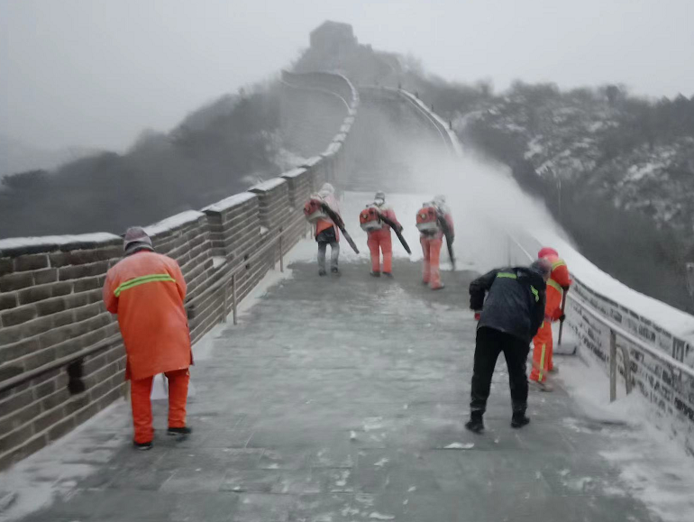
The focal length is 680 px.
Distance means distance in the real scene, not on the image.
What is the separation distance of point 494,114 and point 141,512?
6907 cm

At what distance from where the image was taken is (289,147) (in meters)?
44.9

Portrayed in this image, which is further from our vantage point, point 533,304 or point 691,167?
point 691,167

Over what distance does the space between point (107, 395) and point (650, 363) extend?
14.1 feet

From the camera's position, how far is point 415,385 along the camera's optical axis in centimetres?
618

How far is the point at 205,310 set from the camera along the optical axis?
8094 millimetres

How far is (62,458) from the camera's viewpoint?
4.47m

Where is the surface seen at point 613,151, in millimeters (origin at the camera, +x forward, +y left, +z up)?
(65500, -25537, 10543)

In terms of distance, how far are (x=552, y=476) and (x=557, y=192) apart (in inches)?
2105

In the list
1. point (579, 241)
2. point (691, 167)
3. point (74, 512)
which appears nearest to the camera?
point (74, 512)

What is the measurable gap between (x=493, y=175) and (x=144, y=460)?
61.4ft

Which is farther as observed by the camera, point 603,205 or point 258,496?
point 603,205

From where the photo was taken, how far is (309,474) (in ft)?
13.8

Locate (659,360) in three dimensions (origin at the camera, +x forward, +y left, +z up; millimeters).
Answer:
(5031, -2300, -730)

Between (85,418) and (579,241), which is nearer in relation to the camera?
(85,418)

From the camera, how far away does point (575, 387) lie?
20.4 feet

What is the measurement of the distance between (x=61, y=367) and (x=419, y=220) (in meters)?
6.75

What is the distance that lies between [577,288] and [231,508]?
16.7 ft

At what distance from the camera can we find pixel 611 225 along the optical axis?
49.9 metres

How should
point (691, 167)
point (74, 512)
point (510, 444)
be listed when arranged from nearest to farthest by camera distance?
point (74, 512)
point (510, 444)
point (691, 167)

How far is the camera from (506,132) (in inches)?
2559

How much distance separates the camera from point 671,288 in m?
41.1

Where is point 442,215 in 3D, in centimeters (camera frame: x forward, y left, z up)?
(1075, -150, 72)
